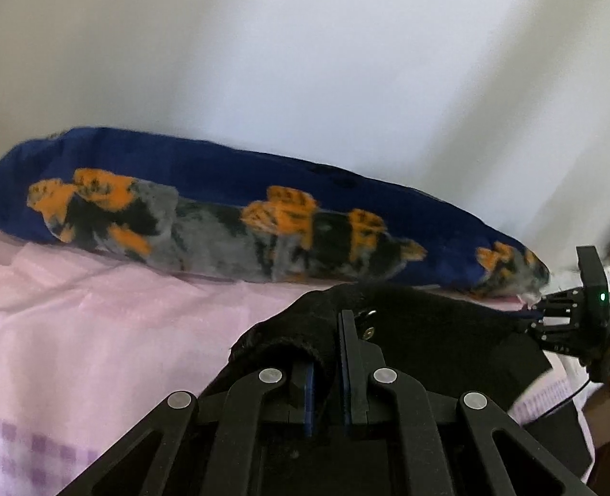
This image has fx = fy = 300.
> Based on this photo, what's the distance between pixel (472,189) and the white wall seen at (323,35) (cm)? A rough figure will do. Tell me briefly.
Straight line: 39 centimetres.
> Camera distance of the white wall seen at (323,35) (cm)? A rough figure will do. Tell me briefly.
28 centimetres, roughly.
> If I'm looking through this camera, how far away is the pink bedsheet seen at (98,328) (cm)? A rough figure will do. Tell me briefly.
Estimated at 19 centimetres.
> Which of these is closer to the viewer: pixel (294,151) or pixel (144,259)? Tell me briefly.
Closer: pixel (144,259)
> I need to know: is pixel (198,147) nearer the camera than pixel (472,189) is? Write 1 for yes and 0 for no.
1
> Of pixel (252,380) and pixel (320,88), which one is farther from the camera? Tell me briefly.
Pixel (320,88) is further.
